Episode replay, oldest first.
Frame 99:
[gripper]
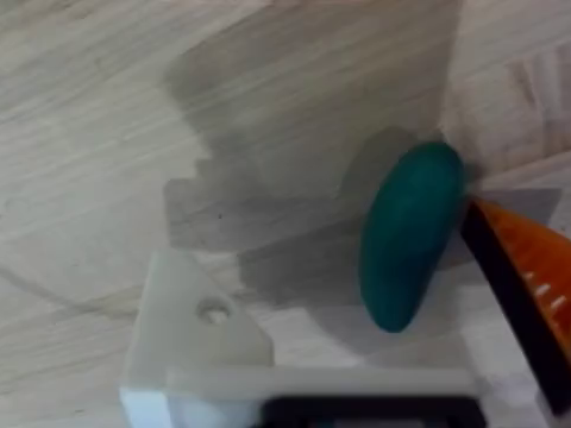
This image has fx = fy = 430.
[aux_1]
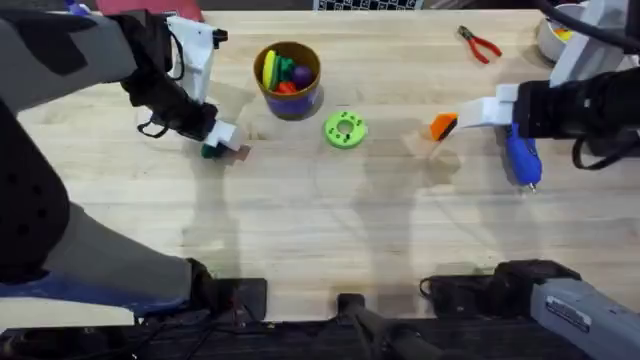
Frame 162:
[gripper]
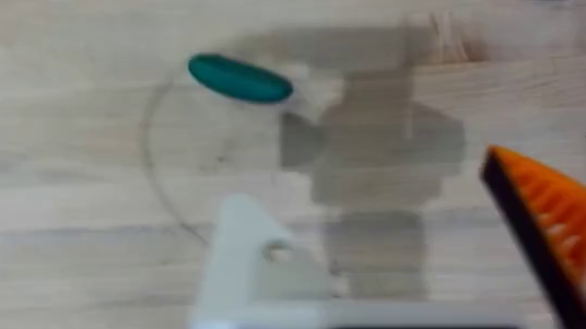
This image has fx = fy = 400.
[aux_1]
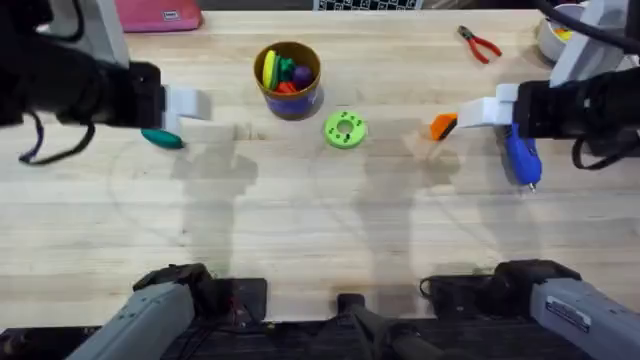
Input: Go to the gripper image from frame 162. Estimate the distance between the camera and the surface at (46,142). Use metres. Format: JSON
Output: {"estimate_m": 0.395}
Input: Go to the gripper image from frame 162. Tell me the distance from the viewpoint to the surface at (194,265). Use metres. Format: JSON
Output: {"estimate_m": 0.397}
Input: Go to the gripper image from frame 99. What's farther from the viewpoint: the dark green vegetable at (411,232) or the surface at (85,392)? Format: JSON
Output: {"estimate": "surface at (85,392)"}
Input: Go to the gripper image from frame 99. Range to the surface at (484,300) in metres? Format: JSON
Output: {"estimate_m": 0.213}
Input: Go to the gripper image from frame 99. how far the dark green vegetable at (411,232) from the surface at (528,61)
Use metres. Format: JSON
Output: {"estimate_m": 0.078}
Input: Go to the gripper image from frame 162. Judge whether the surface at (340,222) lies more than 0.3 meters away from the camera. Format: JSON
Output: {"estimate": true}
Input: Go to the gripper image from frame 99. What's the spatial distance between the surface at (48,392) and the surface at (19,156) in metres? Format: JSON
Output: {"estimate_m": 0.139}
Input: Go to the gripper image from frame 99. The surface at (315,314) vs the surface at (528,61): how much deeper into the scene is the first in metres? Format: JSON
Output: {"estimate_m": 0.051}
